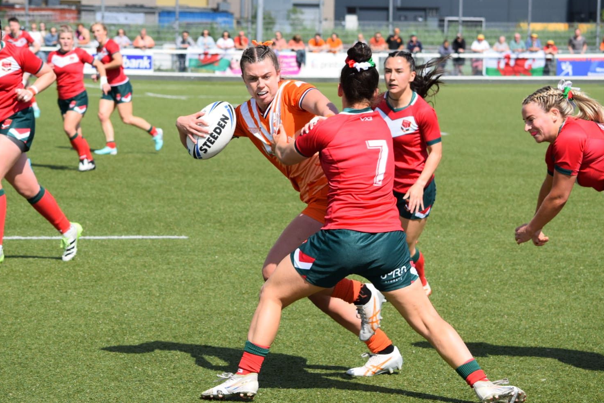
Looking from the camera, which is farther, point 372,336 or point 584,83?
point 584,83

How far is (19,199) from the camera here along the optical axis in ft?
33.9

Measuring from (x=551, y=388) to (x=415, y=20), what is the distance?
2169 inches

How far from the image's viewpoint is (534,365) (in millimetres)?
5021

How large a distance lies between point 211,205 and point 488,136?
8.36 m

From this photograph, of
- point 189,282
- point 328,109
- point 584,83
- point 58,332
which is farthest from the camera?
point 584,83

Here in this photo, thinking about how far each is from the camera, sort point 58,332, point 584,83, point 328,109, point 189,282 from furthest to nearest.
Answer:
point 584,83, point 189,282, point 58,332, point 328,109

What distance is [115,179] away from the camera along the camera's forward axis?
11.8 meters

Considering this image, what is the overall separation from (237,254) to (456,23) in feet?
139

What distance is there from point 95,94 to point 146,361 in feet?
70.2

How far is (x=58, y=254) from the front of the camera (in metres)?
7.70

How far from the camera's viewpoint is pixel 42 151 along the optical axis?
14.3 metres

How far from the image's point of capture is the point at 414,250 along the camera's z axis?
6.39 m

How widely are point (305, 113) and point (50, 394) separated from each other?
2.14 metres

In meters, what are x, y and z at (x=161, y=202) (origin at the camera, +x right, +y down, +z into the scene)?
(-1.79, 0.01, 10.18)

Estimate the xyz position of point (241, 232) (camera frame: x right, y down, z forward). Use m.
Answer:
(-0.65, 0.33, 8.64)

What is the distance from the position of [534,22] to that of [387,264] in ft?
188

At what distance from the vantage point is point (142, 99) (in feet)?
77.1

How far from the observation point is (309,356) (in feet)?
17.0

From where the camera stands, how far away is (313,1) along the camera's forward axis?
58560 millimetres

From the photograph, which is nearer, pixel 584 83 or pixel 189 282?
pixel 189 282

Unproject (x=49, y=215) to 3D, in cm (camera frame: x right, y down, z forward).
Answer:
(-231, 13, 734)

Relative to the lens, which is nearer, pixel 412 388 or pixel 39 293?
pixel 412 388
